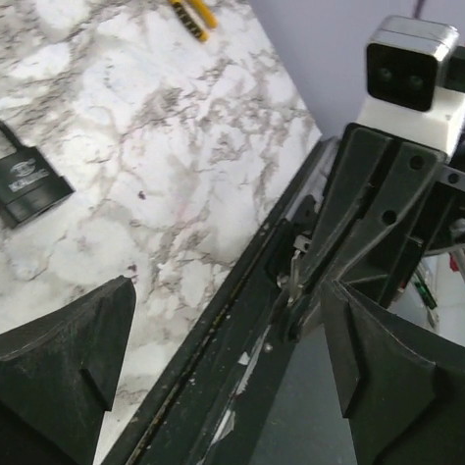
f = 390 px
The Euclidean distance from the gripper fingertips to the black padlock is 225 millimetres.
